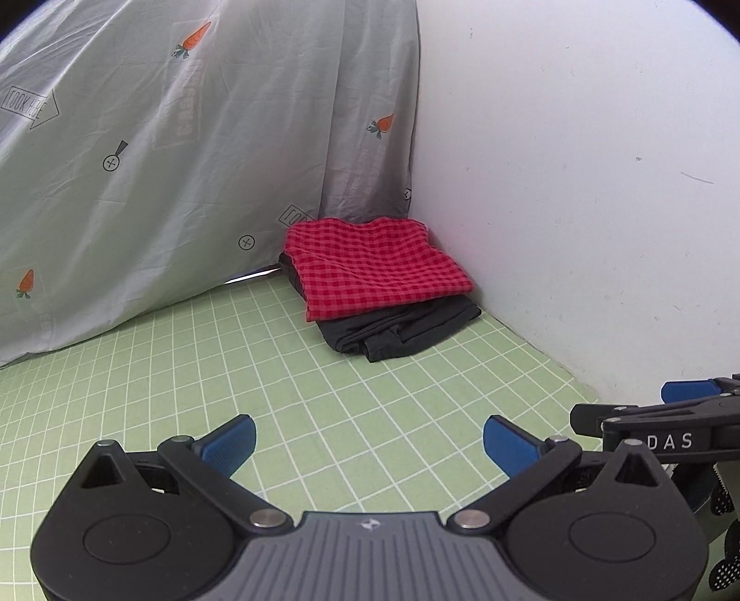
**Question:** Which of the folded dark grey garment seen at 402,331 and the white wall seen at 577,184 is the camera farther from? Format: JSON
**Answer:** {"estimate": "folded dark grey garment"}

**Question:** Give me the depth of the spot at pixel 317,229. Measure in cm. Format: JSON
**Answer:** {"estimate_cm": 55.1}

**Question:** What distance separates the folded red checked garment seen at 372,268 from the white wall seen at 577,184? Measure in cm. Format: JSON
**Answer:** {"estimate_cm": 33.8}

